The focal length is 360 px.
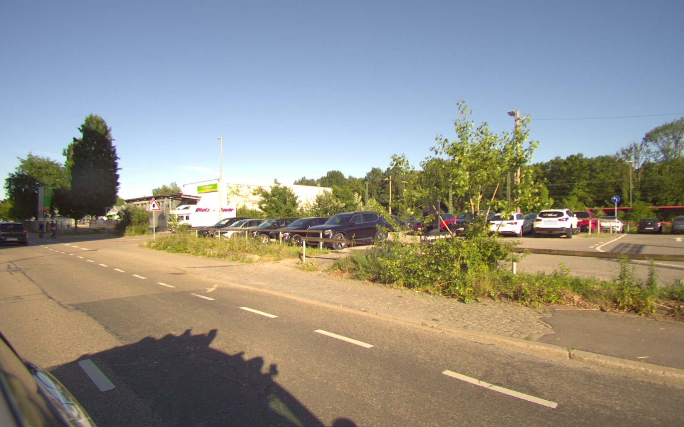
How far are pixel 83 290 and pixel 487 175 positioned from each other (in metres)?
10.0

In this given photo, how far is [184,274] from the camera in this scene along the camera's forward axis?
11795 millimetres

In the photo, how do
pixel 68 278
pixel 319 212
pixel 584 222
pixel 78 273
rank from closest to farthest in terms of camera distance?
pixel 68 278 → pixel 78 273 → pixel 584 222 → pixel 319 212

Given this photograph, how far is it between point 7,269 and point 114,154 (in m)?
37.1

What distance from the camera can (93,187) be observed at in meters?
43.6

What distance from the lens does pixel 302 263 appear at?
12.4m

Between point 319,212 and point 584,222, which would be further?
point 319,212

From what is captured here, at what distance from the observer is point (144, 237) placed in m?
41.5

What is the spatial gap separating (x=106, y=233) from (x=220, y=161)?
81.2 ft

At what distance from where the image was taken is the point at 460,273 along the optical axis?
7857 mm

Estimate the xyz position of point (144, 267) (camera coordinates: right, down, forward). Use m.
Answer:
(-7.70, 2.16, 14.23)

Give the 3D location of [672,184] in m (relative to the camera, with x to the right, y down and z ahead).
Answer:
(71.49, -5.88, 75.80)

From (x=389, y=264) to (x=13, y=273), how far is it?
1344 cm

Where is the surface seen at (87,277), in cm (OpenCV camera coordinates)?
(-802, 204, 1146)

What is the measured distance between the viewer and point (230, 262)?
1357 cm

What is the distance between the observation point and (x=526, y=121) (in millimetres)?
7661

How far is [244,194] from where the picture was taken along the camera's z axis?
59379mm

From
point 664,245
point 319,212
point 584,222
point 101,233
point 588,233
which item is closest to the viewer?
point 664,245

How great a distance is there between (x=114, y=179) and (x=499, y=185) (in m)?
50.6

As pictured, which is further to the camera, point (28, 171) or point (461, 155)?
point (28, 171)

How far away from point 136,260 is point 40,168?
5987 cm

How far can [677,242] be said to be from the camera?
15320 millimetres

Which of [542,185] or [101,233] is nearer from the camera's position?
[542,185]
